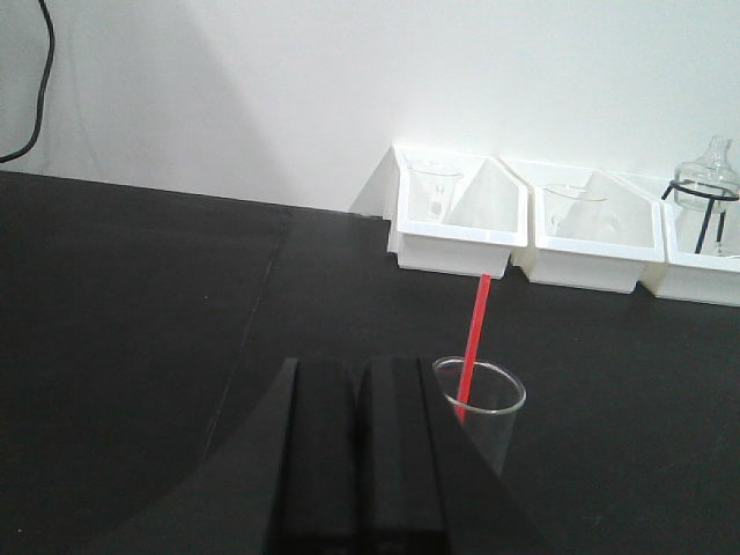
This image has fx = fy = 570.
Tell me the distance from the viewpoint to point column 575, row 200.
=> 27.8 in.
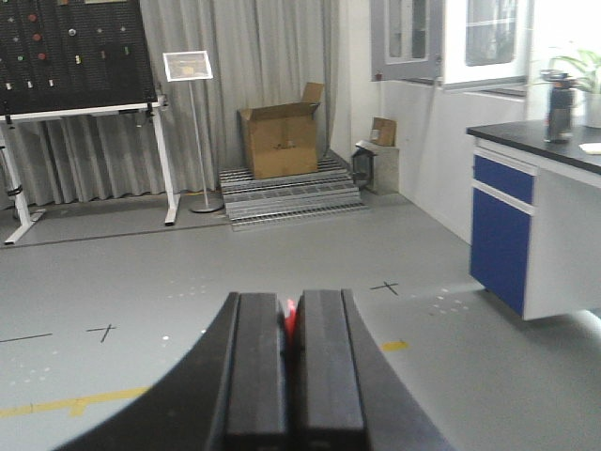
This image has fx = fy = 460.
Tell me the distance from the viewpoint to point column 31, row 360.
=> 73.1 in.
